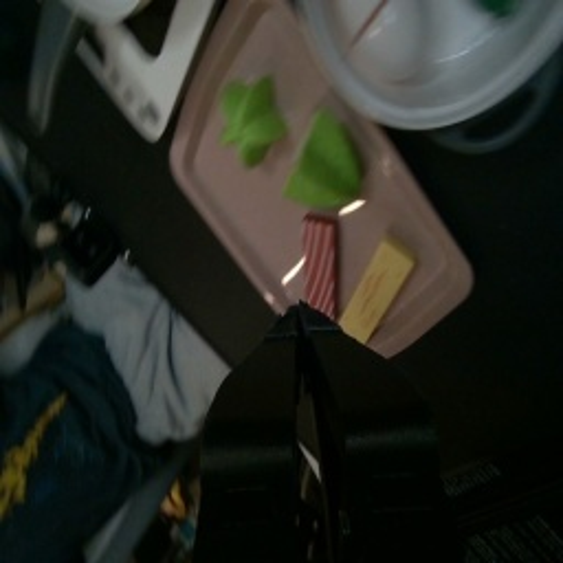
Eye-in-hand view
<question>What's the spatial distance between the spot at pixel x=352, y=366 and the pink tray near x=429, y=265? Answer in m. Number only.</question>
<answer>0.171</answer>
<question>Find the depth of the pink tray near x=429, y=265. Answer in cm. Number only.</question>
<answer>24.0</answer>
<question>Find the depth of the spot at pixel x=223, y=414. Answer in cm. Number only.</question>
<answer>7.7</answer>
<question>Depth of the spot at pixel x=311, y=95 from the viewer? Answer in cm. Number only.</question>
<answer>22.9</answer>
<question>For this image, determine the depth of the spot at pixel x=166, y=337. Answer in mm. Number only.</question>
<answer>629</answer>
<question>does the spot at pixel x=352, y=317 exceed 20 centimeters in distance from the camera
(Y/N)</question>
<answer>Y</answer>
